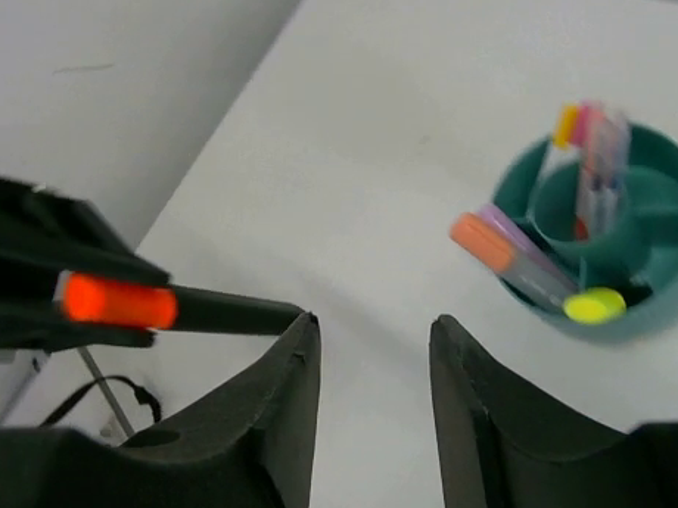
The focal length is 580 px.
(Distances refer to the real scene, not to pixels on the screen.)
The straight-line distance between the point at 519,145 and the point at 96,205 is 638mm.
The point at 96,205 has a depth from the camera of 891mm.
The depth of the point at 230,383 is 102mm.
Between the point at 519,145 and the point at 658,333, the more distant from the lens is the point at 519,145.
